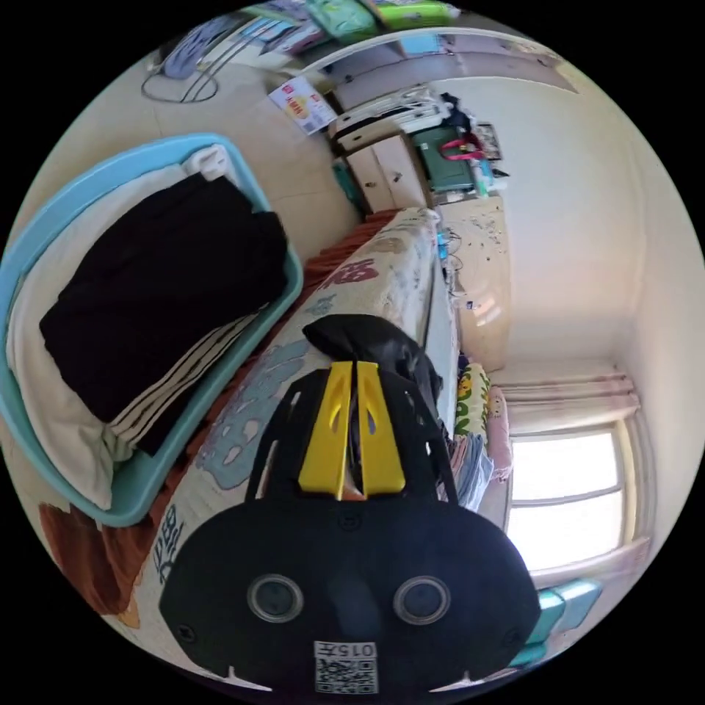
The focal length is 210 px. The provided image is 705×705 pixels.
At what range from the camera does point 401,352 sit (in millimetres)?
287

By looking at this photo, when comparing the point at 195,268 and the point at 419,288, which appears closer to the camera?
the point at 195,268

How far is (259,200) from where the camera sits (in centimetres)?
31.1

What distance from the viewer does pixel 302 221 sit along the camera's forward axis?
865 mm

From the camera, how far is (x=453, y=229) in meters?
1.556

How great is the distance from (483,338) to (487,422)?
1133 mm

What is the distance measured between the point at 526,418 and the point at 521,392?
1.203 ft

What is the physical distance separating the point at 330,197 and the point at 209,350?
4.206ft

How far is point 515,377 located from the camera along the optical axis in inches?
87.99

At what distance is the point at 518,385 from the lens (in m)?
2.123

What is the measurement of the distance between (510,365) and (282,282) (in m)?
3.159

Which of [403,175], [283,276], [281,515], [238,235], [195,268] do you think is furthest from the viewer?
[403,175]

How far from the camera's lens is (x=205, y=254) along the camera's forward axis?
0.734 ft

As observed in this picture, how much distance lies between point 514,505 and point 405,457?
8.957 ft

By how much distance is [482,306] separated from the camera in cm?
202.1

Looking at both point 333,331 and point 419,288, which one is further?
point 419,288

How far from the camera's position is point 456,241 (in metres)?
1.342

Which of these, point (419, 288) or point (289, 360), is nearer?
point (289, 360)

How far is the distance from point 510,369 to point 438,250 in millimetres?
2146

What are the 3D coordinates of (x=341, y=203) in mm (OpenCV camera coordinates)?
(-87, -1055, 1168)

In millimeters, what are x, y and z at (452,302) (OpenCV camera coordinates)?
(875, -496, 1674)

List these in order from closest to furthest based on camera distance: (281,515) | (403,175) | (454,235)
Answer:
(281,515) < (403,175) < (454,235)

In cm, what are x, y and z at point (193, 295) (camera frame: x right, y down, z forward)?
(-20.9, -8.1, 21.1)
